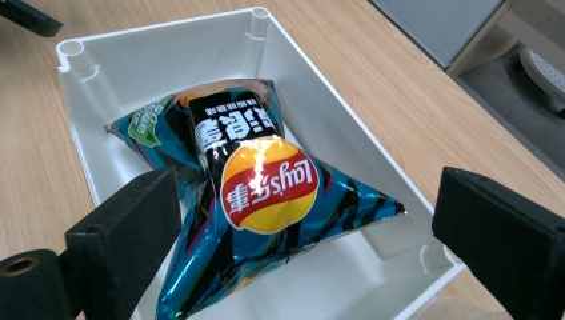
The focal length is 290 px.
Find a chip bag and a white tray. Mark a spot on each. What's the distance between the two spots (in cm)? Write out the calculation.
Chip bag: pixel (277, 203), depth ≈ 16.1 cm
White tray: pixel (369, 276), depth ≈ 25.1 cm
Offset in the image plane ≈ 11.1 cm
Depth offset = 25.1 - 16.1 = 9.0 cm
Distance = √(offset in the image plane² + depth offset²) = √(11.1² + 9.0²) = 14.3 cm
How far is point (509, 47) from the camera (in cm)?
151.1
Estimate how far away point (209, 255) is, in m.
0.15
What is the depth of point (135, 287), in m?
0.07
